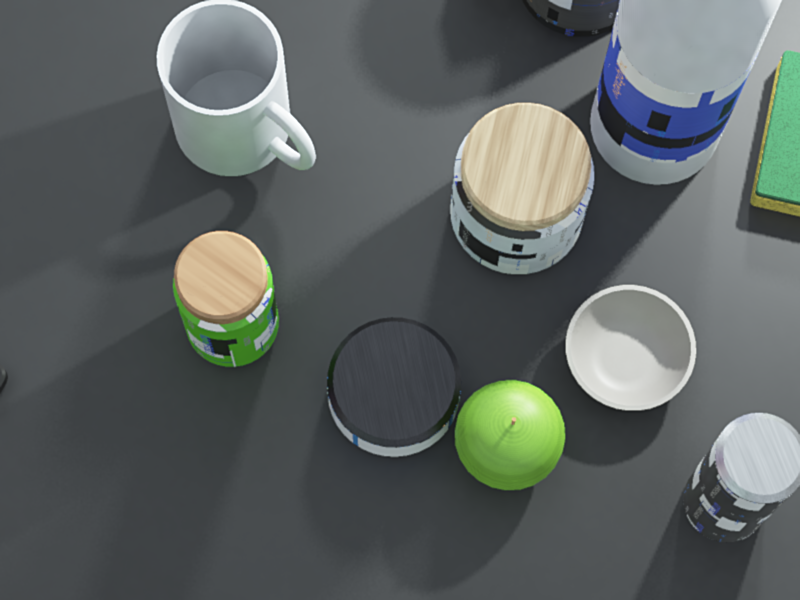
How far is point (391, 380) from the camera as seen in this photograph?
4.093 ft

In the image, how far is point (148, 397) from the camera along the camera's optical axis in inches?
50.35

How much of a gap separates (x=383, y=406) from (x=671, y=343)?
0.637 ft

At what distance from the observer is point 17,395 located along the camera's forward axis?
4.194 ft

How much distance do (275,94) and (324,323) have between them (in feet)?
0.512

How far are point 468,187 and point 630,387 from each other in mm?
175

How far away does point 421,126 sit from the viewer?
4.383ft

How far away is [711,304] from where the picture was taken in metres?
1.301

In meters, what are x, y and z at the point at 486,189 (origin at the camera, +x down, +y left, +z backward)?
(-0.068, -0.053, -1.221)

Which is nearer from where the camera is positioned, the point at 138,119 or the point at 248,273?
the point at 248,273

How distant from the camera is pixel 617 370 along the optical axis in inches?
50.51

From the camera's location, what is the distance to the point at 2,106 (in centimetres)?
133.7

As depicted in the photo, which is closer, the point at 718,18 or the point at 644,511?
the point at 718,18

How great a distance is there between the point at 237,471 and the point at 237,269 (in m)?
0.147

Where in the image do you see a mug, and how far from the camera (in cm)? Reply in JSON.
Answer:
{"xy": [228, 75], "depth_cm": 134.1}

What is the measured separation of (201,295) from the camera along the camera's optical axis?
118.7cm

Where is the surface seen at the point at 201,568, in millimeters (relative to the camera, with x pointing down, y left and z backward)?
(169, 125, -1247)

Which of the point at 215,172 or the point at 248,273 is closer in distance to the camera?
the point at 248,273
